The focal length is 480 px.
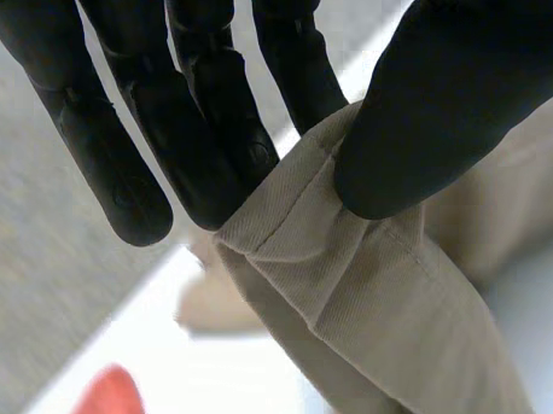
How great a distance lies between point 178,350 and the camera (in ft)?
1.567

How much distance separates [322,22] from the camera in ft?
2.583

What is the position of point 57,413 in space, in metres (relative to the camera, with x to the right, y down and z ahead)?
(-0.272, 0.256, 0.567)

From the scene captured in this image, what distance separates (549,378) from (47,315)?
618mm

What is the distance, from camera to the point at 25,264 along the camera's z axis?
625 millimetres

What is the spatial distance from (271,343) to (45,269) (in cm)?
40.0

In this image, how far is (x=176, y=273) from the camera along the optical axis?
63.7 cm

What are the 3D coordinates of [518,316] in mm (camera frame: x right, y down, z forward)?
(134, 61, 260)

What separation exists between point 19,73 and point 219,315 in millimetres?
408

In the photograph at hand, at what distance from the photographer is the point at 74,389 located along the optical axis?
585 mm

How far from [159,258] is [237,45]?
0.343m

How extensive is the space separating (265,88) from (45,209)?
1.214 feet

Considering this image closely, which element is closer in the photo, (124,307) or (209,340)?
(209,340)

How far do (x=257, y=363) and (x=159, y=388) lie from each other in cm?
12.9

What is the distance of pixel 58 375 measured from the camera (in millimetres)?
654

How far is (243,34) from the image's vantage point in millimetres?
729

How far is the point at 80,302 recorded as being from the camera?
662 millimetres

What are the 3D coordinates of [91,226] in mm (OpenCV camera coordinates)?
(-260, 27, 658)

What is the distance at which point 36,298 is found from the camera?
0.636 metres

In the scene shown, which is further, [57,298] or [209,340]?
[57,298]
